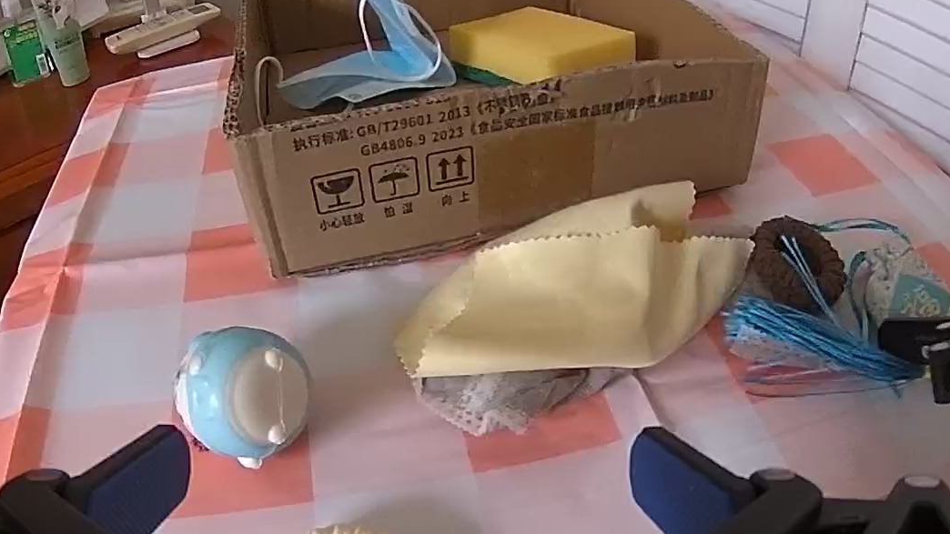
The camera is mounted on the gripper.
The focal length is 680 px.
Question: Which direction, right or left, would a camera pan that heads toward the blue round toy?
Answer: Left

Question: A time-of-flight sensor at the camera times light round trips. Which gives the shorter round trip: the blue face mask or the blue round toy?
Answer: The blue round toy

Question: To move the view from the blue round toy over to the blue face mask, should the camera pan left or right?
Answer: Right

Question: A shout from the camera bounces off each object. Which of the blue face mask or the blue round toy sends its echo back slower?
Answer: The blue face mask

